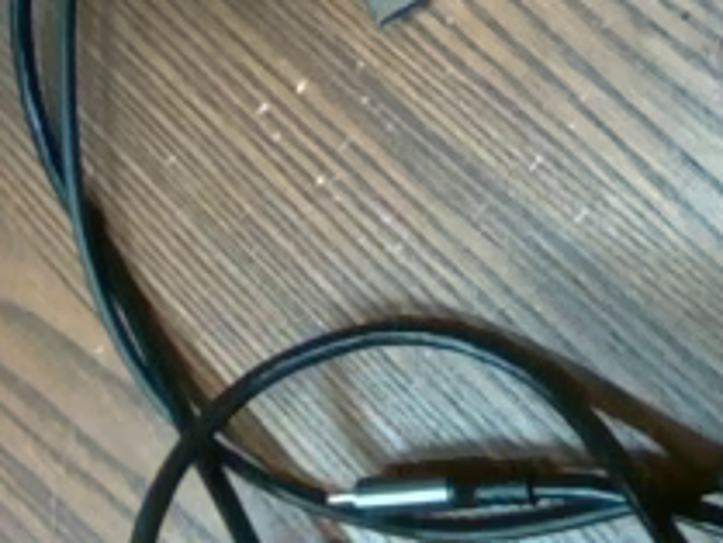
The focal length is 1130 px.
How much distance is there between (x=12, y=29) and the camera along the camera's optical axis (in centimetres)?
26.3

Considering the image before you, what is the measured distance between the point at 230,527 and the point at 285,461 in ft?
0.07

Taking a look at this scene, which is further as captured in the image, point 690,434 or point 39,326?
point 39,326

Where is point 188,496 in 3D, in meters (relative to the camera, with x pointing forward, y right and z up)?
(0.262, -0.038, -0.050)

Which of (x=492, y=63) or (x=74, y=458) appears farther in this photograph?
(x=74, y=458)

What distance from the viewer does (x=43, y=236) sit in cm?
27.5

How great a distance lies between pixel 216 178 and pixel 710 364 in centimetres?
11.1

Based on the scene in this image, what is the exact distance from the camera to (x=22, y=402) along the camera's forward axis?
286mm

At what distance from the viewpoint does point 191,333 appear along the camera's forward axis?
0.26 metres

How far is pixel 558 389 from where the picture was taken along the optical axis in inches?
8.27

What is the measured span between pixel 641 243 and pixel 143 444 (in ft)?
0.42

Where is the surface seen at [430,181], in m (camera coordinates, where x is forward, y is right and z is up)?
(0.218, 0.014, 0.018)

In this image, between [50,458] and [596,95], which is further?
[50,458]

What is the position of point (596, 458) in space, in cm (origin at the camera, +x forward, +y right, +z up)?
(20.7, 4.3, -3.3)

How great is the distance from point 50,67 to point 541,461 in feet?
0.48

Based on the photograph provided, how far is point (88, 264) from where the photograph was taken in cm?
26.3

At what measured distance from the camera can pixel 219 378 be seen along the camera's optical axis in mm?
253

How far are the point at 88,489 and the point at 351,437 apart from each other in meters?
0.08

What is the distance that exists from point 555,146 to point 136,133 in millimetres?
100

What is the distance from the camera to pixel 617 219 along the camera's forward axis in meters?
0.20

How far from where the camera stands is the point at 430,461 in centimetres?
22.8
